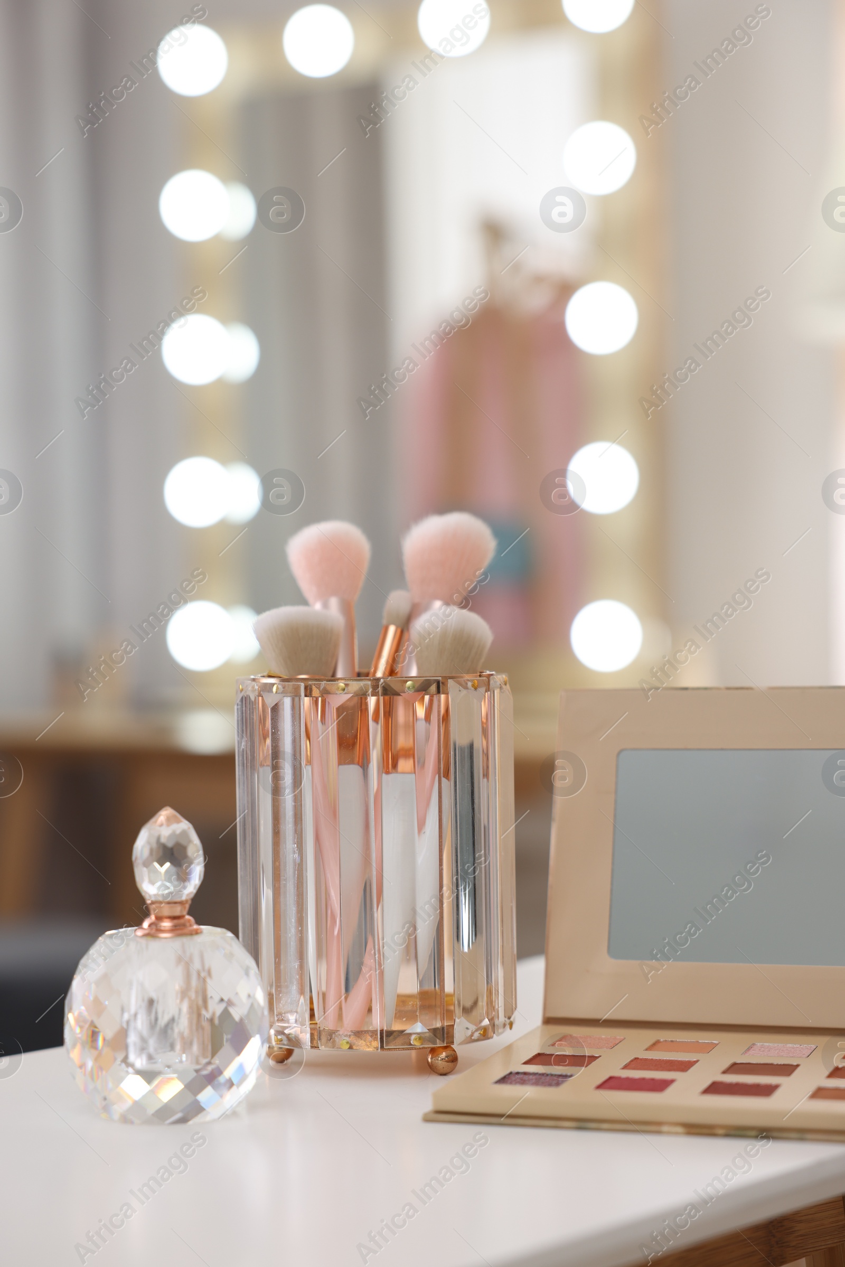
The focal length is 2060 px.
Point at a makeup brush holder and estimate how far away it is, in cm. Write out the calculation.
Pixel: (380, 859)
Opposite edges: (361, 681), (395, 1049)
Apparent size = sqrt((395 - 361)**2 + (1049 - 681)**2) = 370 px
True size ~ 12.1 cm
Depth = focal length * true size / apparent size = 2060 * 12.1 / 370 = 67.4 cm
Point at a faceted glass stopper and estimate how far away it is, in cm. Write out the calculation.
Pixel: (167, 858)
Opposite edges: (167, 806), (169, 901)
Apparent size = sqrt((169 - 167)**2 + (901 - 806)**2) = 95 px
True size ~ 3.0 cm
Depth = focal length * true size / apparent size = 2060 * 3.0 / 95 = 65.1 cm
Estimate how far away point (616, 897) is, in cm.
71.0
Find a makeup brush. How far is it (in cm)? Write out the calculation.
Pixel: (443, 563)
Opposite edges: (402, 672), (466, 512)
Apparent size = sqrt((466 - 402)**2 + (672 - 512)**2) = 172 px
True size ~ 5.9 cm
Depth = focal length * true size / apparent size = 2060 * 5.9 / 172 = 70.7 cm
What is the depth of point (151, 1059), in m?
0.62
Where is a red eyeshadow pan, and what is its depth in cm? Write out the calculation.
Pixel: (635, 1084)
Opposite edges: (597, 1086), (672, 1084)
Apparent size = sqrt((672 - 597)**2 + (1086 - 1084)**2) = 75 px
True size ~ 2.3 cm
Depth = focal length * true size / apparent size = 2060 * 2.3 / 75 = 63.2 cm
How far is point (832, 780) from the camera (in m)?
0.70
